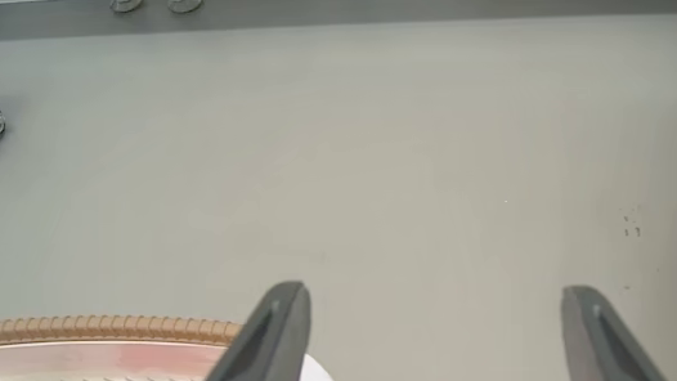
checking depth order, the spot at pixel x=167, y=37 or the spot at pixel x=299, y=133 nearer the camera?
Answer: spot at pixel x=299, y=133
Which object, the spot at pixel x=591, y=188 or the spot at pixel x=333, y=44, has more distance to the camera?
Answer: spot at pixel x=333, y=44
need distance the spot at pixel x=167, y=37 to the spot at pixel x=591, y=188
Give it in cm. Number only.
Answer: 47.9
What is the Euclidean distance between the spot at pixel x=333, y=44 and the spot at pixel x=213, y=134? Give it in cm. Number only.
Answer: 15.6
how far away is the spot at pixel x=149, y=95 from the camera in this shot
Give it in cm. Number only.
Answer: 66.8
Which of these two is further from the camera: the spot at pixel x=292, y=260, the spot at pixel x=213, y=134?
Answer: spot at pixel x=213, y=134
Distance from the spot at pixel x=292, y=260 to the spot at pixel x=299, y=133? Give it in cm. Number only.
Answer: 13.8
